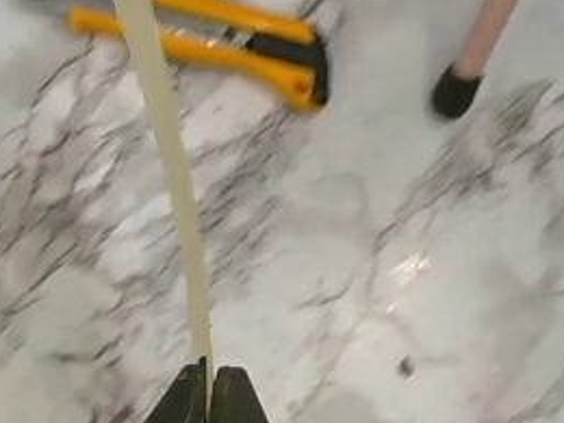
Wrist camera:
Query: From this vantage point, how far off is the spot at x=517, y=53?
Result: 45 cm
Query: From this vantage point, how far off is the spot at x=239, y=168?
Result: 40 cm
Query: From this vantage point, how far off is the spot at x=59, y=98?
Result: 37 cm
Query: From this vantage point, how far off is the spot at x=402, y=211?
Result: 42 cm
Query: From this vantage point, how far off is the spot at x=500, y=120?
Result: 44 cm
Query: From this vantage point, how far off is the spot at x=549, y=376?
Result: 44 cm
